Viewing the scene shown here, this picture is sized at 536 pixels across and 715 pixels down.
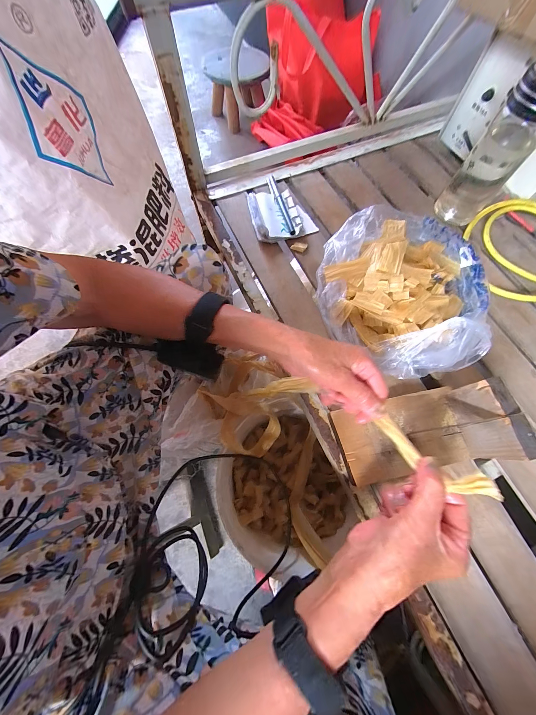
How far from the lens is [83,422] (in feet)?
0.966

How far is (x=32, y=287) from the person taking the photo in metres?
0.193

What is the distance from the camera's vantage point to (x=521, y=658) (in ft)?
0.818

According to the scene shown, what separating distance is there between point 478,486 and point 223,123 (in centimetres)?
144.3

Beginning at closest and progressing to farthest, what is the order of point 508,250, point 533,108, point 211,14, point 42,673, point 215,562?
point 42,673
point 533,108
point 508,250
point 215,562
point 211,14

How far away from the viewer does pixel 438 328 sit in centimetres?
29.8

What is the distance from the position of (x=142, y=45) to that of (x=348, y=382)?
167.5 cm

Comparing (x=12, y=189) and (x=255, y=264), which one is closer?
(x=12, y=189)

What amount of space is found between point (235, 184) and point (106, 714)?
664mm

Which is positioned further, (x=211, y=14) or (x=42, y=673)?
(x=211, y=14)

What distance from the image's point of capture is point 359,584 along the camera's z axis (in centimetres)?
18.9

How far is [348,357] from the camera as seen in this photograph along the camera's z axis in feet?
0.827

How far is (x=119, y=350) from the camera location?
0.301 metres

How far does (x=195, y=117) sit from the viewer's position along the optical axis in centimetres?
108.6

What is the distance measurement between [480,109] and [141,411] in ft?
2.384

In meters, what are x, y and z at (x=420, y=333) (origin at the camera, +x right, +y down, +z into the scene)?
(0.182, -0.028, 0.308)

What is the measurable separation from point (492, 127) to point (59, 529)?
0.694m

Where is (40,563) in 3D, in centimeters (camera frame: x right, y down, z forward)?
(-17.5, 15.8, 19.8)

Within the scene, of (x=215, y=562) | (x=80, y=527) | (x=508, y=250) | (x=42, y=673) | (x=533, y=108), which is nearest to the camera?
(x=42, y=673)

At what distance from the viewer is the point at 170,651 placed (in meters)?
0.237

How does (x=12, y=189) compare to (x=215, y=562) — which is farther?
(x=215, y=562)

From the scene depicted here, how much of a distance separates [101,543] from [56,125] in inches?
16.00

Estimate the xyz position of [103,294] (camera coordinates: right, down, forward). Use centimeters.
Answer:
(-15.6, -6.0, 24.3)
